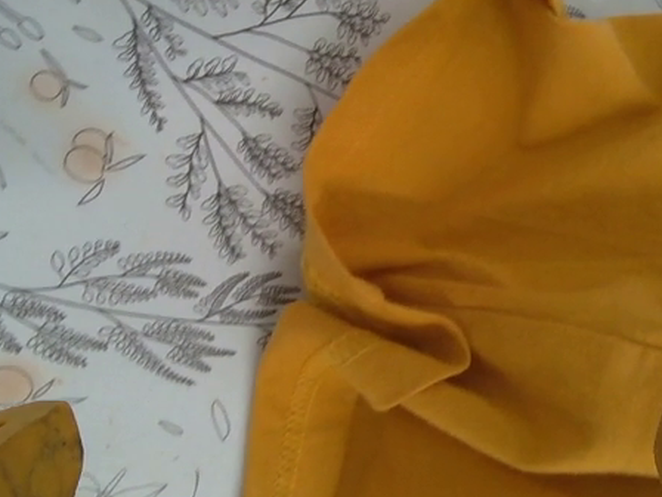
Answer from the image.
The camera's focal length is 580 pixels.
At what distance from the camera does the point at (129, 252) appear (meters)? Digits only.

0.154

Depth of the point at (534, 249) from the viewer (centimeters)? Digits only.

17.0

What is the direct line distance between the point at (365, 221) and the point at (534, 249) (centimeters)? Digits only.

5.1

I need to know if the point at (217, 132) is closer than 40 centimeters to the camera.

yes

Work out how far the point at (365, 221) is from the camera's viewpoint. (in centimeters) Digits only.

16.7

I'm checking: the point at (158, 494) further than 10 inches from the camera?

no

